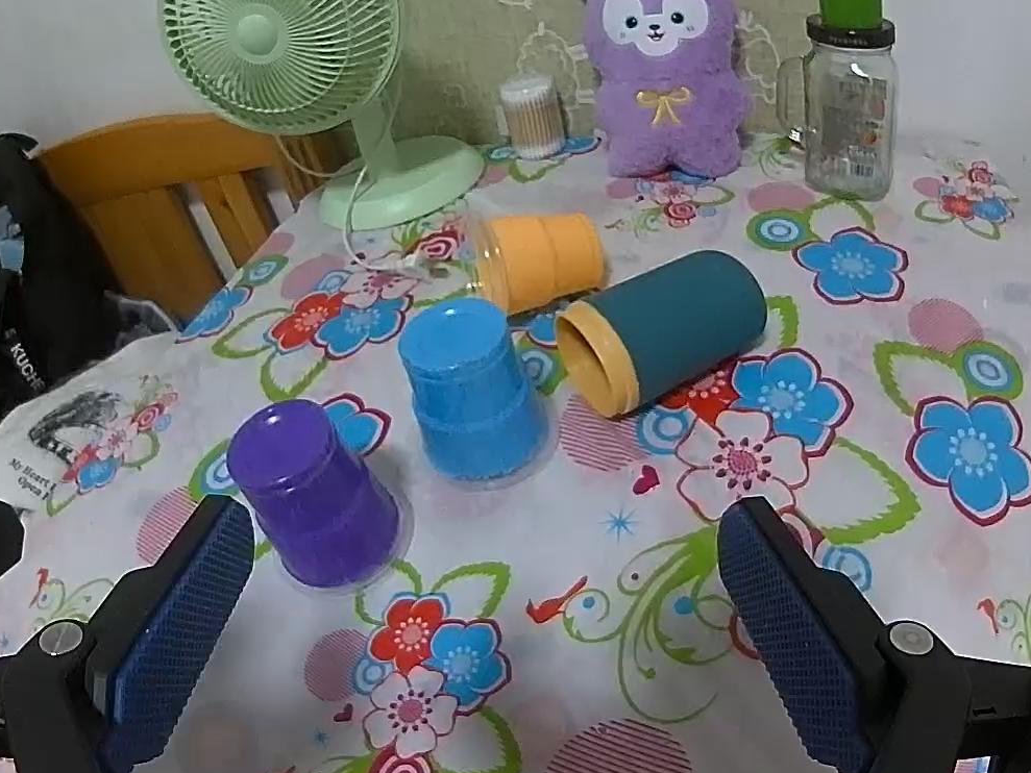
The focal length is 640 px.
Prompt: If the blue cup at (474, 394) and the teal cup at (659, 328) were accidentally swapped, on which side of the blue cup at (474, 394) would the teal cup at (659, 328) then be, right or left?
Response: left

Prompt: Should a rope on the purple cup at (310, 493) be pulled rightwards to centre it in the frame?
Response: yes

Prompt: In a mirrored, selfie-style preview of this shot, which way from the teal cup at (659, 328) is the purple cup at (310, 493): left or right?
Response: right

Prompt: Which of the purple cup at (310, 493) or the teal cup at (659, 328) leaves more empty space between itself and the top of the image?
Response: the purple cup

